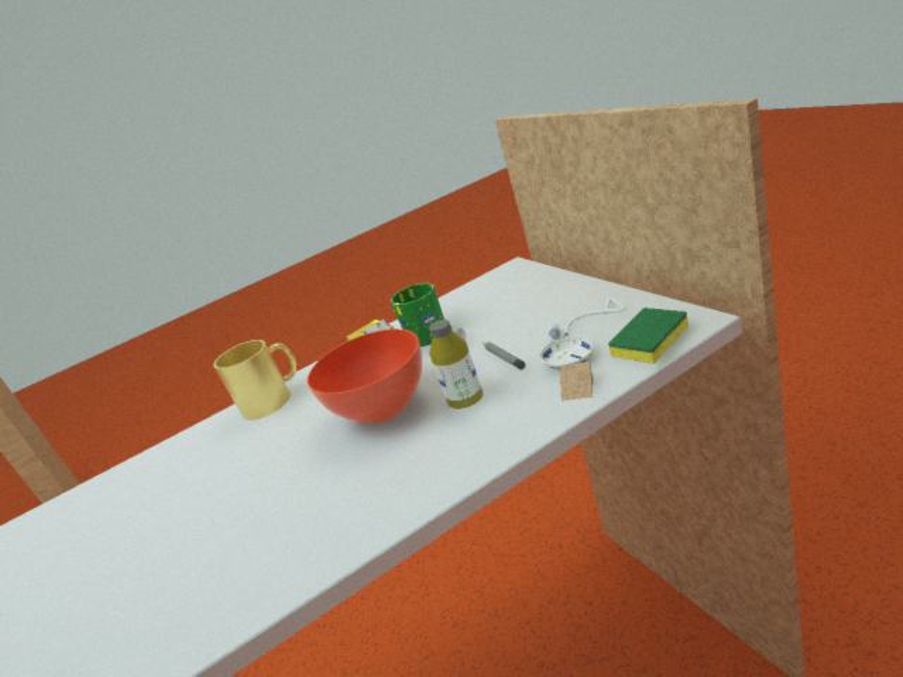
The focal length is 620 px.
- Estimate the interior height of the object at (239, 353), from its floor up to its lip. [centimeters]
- About 10.1 centimeters.
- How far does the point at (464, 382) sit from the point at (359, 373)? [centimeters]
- About 21.6 centimeters.
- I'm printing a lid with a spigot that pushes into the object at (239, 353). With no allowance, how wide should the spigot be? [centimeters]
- About 8.5 centimeters.
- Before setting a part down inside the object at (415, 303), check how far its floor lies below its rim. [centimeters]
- About 8.6 centimeters.
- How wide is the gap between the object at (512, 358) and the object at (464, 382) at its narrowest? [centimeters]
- About 6.4 centimeters.
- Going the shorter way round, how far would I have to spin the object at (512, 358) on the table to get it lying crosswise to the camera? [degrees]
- About 62°.
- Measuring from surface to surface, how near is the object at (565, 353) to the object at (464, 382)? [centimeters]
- About 9.7 centimeters.
